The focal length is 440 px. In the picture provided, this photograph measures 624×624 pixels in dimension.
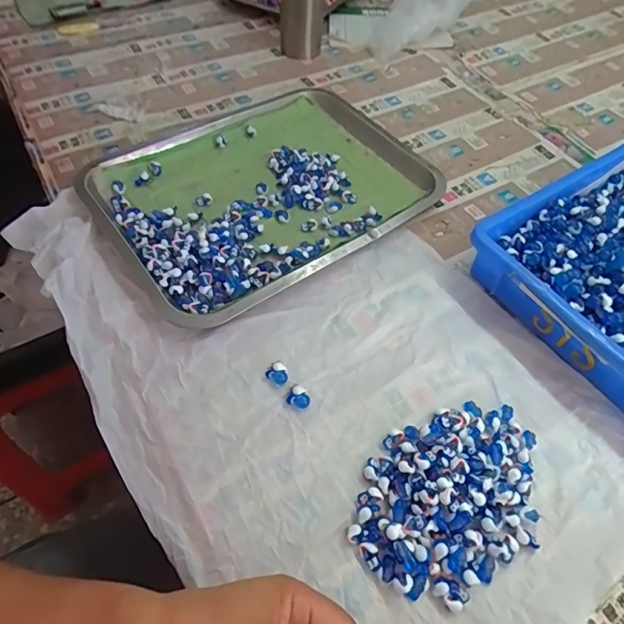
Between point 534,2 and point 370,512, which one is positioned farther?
point 534,2

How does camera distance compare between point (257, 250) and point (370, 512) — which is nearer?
point (370, 512)

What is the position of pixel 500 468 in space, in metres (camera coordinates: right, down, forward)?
(0.141, 0.117, 0.331)

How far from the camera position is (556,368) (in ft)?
1.302

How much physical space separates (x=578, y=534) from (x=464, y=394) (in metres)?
0.124

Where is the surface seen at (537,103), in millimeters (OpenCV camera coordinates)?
(328, -304, 645)

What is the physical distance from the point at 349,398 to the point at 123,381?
0.190m

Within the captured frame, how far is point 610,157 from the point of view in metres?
0.480

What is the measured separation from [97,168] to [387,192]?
1.067 ft

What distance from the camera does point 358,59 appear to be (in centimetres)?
68.5

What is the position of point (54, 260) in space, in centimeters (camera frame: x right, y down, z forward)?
(-25.0, -5.0, 43.0)

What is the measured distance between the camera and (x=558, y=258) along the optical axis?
1.339ft

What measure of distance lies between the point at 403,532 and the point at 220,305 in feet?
0.772

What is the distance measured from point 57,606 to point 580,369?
1.370 ft

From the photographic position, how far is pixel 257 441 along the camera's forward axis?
34.9 cm

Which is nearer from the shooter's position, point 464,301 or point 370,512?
point 370,512

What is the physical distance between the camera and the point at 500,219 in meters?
0.428

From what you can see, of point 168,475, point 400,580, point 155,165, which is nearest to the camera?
point 400,580

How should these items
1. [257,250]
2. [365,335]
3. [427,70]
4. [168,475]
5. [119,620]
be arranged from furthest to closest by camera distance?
[427,70] > [257,250] > [365,335] > [168,475] > [119,620]

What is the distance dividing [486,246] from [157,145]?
0.385m

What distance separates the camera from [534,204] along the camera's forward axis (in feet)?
1.442

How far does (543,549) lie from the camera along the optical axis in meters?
0.315

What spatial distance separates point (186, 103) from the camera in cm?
61.5
